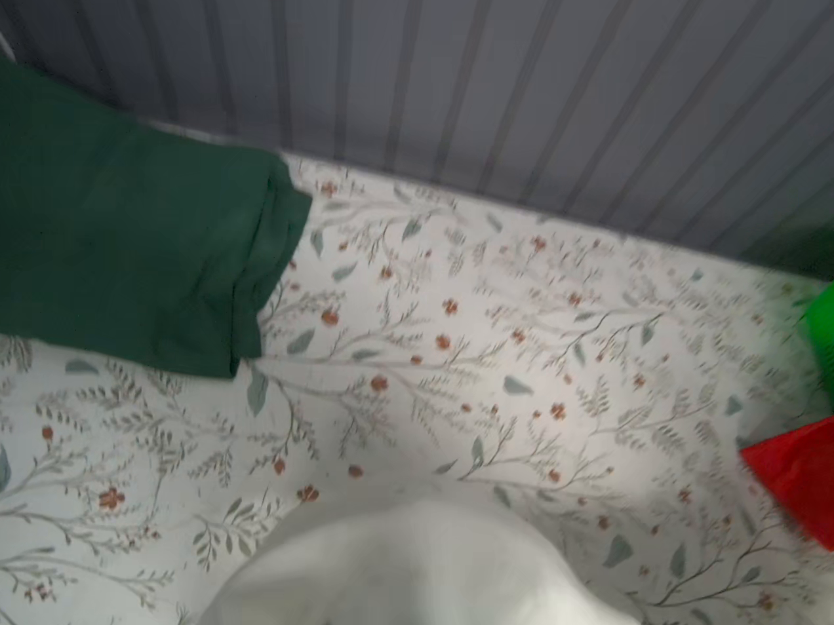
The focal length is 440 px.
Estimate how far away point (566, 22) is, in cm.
38.7
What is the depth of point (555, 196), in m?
0.551
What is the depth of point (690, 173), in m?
0.516
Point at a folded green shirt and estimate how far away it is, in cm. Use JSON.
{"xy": [82, 228], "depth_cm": 32.5}
